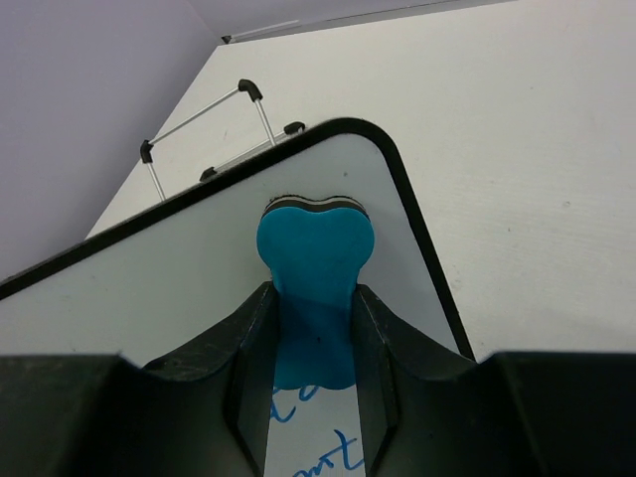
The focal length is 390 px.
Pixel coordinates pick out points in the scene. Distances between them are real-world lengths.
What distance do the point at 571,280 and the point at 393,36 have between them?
347mm

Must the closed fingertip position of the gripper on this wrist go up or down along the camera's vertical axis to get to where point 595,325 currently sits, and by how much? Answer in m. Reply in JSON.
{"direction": "down", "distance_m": 0.031}

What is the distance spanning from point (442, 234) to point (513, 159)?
0.08 m

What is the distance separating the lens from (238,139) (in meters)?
0.52

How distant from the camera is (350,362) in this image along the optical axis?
0.14 metres

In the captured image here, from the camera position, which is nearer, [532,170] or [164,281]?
[164,281]

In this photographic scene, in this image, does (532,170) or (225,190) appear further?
(532,170)

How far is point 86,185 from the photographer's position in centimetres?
64.8

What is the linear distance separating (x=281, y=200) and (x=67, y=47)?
645 millimetres

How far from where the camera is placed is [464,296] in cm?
26.6

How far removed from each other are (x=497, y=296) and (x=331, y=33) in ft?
1.42

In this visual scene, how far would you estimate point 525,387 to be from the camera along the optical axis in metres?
0.03

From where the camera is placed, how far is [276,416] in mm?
174

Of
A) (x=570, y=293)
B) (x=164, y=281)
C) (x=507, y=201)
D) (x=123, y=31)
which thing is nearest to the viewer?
(x=164, y=281)

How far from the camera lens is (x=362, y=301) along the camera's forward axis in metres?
0.12

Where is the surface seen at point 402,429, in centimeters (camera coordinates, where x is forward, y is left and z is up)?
(6.2, -1.4, -3.1)

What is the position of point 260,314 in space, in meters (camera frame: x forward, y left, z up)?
(0.109, 0.015, -0.021)

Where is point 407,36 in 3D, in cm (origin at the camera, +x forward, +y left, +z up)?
(44.0, -10.4, 22.8)

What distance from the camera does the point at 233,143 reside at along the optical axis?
0.52 m

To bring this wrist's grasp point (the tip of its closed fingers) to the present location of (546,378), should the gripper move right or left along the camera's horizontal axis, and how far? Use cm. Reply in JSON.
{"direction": "right", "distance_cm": 2.3}

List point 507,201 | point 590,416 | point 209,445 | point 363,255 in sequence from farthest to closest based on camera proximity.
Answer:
point 507,201 > point 363,255 > point 209,445 > point 590,416

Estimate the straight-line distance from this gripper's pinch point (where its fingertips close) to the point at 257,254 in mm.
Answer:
23

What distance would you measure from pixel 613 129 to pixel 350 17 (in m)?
0.40

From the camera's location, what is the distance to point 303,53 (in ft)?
1.78

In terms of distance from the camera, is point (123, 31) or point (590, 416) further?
point (123, 31)

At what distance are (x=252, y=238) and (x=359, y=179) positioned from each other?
4.5 cm

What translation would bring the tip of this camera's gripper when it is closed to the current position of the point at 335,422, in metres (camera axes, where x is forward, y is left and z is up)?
(0.028, -0.012, -0.066)
